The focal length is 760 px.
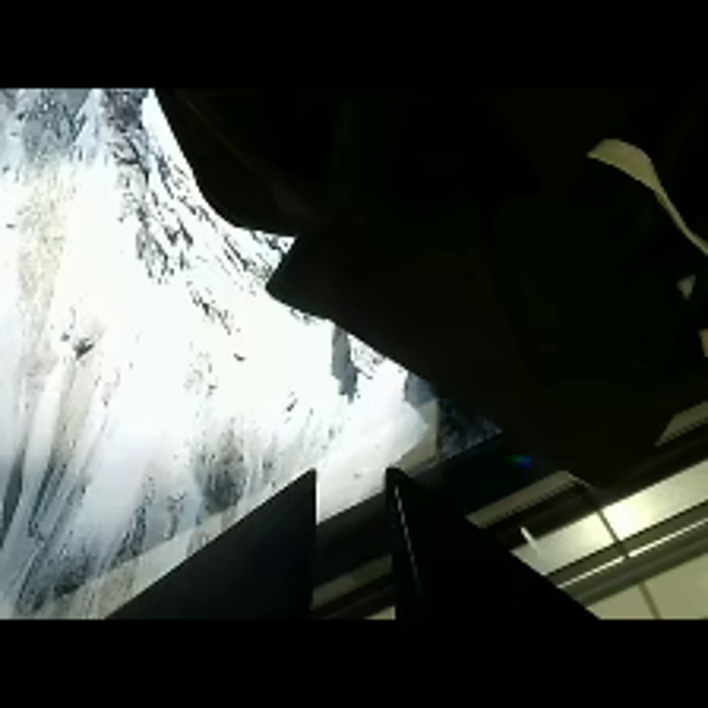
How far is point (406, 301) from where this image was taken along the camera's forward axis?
365 millimetres

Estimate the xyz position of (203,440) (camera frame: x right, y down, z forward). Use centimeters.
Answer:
(-7.2, 4.2, 43.3)

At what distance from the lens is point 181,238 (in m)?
0.400

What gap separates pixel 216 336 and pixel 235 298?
0.024 metres

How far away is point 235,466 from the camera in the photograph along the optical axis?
0.437m

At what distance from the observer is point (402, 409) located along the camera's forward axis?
0.417m

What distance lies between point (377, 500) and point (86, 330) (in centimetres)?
19.0

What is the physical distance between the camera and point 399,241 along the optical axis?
13.39 inches

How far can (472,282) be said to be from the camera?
0.360 metres

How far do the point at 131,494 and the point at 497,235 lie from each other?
0.846 feet

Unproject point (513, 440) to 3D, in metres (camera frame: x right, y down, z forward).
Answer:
(0.101, 0.041, 0.417)

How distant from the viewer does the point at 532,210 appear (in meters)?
0.337

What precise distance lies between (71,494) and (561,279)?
0.304 m

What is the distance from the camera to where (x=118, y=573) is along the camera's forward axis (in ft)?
1.528

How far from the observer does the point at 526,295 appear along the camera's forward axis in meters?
0.368

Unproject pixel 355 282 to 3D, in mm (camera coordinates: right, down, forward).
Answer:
(12, -40, 359)

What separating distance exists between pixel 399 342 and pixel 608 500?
0.505 feet

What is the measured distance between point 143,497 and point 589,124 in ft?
1.023
